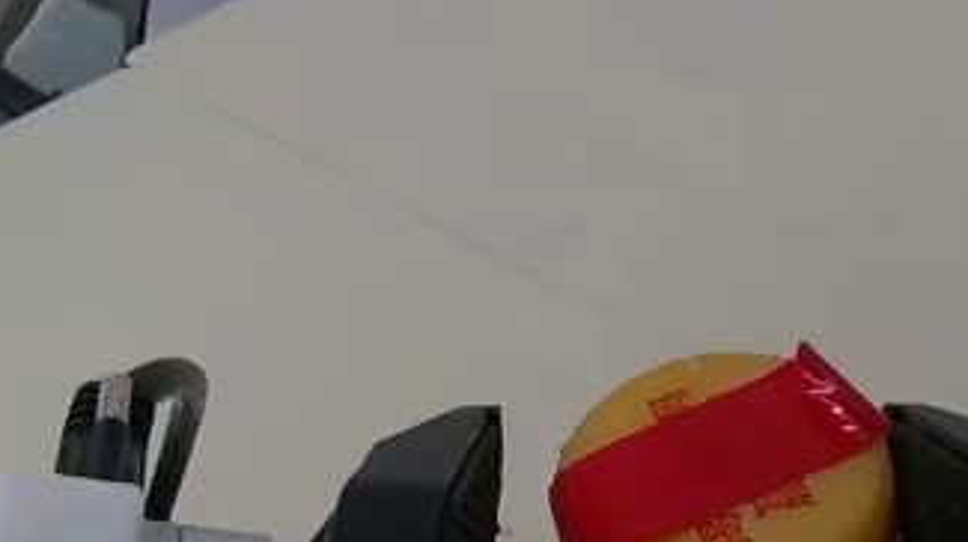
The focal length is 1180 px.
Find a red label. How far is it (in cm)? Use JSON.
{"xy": [743, 448], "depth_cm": 9.2}
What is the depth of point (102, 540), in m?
0.11
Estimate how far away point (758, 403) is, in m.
0.10
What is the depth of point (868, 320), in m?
0.40
